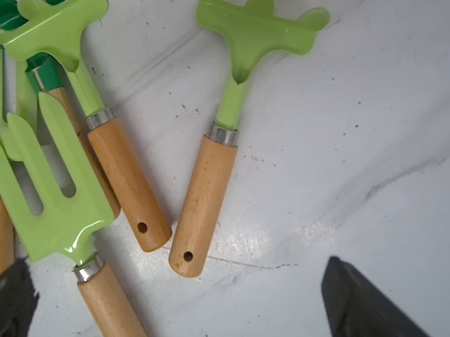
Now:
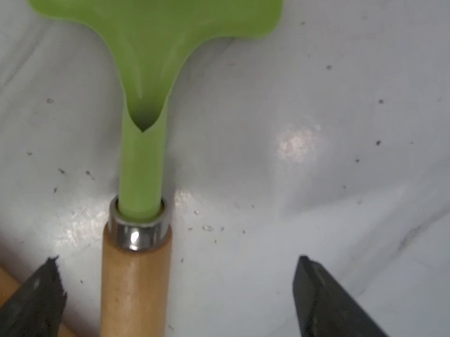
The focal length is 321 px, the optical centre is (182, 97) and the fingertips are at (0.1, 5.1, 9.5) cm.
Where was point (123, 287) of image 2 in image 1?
[210, 162]
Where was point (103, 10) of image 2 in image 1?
[230, 28]
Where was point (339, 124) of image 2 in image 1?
[336, 111]
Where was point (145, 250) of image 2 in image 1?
[225, 144]
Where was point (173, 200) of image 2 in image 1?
[238, 135]
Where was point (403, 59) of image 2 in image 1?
[372, 82]
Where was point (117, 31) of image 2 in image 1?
[234, 38]
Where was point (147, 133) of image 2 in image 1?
[239, 86]
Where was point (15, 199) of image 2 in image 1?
[155, 116]
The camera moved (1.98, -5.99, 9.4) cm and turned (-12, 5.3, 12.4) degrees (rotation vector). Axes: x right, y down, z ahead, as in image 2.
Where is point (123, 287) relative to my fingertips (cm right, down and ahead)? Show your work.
In image 1: (210, 162)
Lens distortion: small
Corrected for the turn = (210, 162) rotated by (12, -5.3, -12.4) degrees = (186, 90)
Disparity in y = 90 - 287 = -197 px
Pixels from centre = 90 - 97 = -7 px
Depth = (focal length * move down - pixels from centre * move ahead) / disparity = (321 * (-5.99) - (-7) * 9.4) / (-197) = (-1922.79 - (-65.8)) / (-197) = -1856.99 / (-197) = 9.4 cm
Right of the camera ~ -1.7 cm
Down from the camera ~ 5.2 cm
From the fingertips = (right, down, depth) - fingertips = (-1.7, 5.2, 9.4) - (0.1, 5.1, 9.5) = (-1.8, 0.1, -0.1) cm
Between the fingers? yes
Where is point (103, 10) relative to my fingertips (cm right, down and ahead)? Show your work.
In image 1: (230, 28)
Lens distortion: small
Corrected for the turn = (230, 28) rotated by (12, -5.3, -12.4) degrees = (178, -52)
Disparity in x = 178 - 103 = 75 px
Pixels from centre = 178 - 182 = -4 px
Depth = (focal length * move right - pixels from centre * move ahead) / disparity = (321 * 1.98 - (-4) * 9.4) / 75 = (635.58 - (-37.6)) / 75 = 673.18 / 75 = 9.0 cm
Right of the camera = (x - centre x) * depth / focal length = (103 - 182) * 9.0 / 321 = -2.2 cm
Down from the camera = (y - centre y) * depth / focal length = (10 - 97) * 9.0 / 321 = -2.4 cm
From the fingertips = (right, down, depth) - fingertips = (-2.2, -2.4, 9.0) - (0.1, 5.1, 9.5) = (-2.3, -7.5, -0.5) cm
Between the fingers? no
